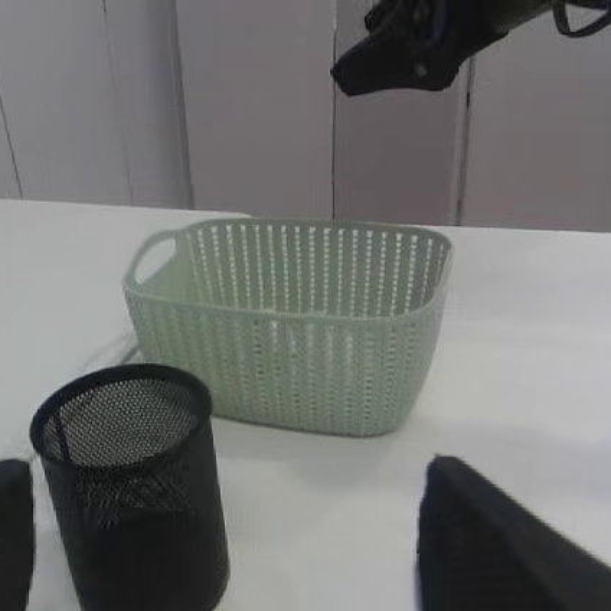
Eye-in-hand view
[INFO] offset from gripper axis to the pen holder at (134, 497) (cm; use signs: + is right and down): -3.7, 10.5
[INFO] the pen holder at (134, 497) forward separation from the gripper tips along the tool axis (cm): 15.3
